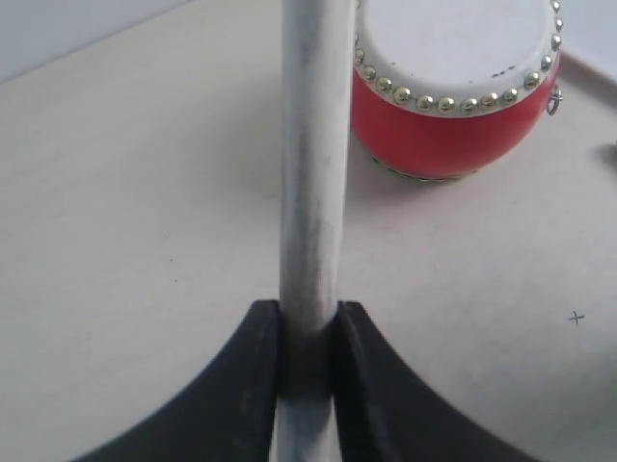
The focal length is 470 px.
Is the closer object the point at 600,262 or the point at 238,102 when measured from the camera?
the point at 600,262

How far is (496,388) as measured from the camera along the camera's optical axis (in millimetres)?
305

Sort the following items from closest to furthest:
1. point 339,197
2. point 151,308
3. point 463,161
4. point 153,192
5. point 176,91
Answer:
point 339,197 → point 463,161 → point 151,308 → point 153,192 → point 176,91

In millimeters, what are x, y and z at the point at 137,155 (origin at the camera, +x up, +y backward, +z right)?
(44, -393, -140)

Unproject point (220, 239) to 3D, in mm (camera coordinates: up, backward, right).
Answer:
(-23, -359, -66)

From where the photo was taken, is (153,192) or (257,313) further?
(153,192)

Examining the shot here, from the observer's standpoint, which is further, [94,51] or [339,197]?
[94,51]

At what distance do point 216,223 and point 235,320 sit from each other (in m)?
0.076

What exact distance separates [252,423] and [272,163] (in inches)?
12.56

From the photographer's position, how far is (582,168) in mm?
352

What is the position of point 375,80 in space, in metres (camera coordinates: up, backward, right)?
(0.075, -0.277, 0.040)

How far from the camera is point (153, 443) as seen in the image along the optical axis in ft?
0.199

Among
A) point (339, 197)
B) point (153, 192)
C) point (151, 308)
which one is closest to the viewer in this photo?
point (339, 197)

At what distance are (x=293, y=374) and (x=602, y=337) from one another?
0.932ft

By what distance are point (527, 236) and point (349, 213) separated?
0.127 m

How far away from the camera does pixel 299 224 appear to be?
0.096 metres

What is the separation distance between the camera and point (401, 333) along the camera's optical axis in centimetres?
32.2

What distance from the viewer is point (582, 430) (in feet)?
0.955

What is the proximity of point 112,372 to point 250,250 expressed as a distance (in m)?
0.126

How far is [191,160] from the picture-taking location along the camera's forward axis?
38.6 centimetres

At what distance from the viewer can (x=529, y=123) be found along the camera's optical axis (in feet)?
0.985

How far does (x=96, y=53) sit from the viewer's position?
43.6 cm

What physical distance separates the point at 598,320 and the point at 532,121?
0.137 meters
